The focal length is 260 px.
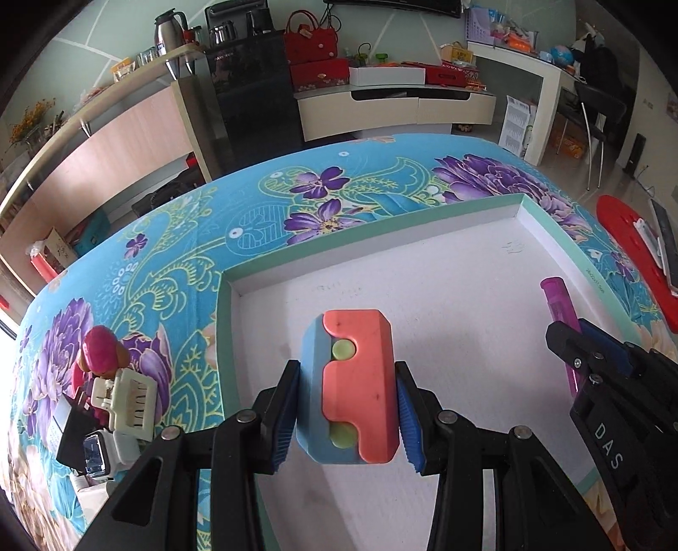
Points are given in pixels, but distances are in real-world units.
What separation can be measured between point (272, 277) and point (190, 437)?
0.458ft

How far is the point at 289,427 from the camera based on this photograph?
0.087 metres

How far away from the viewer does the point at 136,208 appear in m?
0.890

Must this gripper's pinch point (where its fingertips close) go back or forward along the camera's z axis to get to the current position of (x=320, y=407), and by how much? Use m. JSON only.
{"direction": "back", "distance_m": 0.035}

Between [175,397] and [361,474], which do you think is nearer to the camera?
[361,474]

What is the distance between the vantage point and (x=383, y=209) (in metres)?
0.240

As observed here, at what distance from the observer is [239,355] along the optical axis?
0.526ft

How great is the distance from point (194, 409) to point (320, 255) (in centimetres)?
14.7

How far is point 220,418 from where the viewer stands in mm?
145

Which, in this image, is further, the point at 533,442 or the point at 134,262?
the point at 134,262

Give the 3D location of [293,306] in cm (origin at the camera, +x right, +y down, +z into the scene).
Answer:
(-3.7, 0.5, 18.6)

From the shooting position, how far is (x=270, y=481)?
0.120 meters

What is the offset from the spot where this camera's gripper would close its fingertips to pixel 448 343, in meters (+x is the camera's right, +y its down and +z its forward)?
(0.068, -0.006, 0.028)

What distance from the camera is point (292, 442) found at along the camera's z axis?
0.133 m

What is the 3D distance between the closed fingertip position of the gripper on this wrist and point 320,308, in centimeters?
6.2

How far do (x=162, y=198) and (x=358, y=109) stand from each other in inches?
37.99

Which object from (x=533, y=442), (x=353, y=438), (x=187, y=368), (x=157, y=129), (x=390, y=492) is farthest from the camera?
(x=157, y=129)

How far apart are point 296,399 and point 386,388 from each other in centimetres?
3.7

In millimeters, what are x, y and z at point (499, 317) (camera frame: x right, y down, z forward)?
(112, 13, 164)

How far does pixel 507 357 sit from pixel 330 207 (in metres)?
0.204

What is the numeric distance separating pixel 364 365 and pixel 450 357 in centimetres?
7.8

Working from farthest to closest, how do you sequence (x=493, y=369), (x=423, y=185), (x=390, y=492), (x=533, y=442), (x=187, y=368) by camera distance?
(x=423, y=185) → (x=187, y=368) → (x=493, y=369) → (x=390, y=492) → (x=533, y=442)

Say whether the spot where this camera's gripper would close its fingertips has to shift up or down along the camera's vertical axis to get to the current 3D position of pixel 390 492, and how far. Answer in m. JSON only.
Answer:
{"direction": "down", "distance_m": 0.071}

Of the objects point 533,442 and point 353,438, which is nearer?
point 533,442

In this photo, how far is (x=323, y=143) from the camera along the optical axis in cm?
120.2

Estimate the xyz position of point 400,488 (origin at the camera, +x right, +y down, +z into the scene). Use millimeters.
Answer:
(31, 104, 113)

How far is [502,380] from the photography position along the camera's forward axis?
139 mm
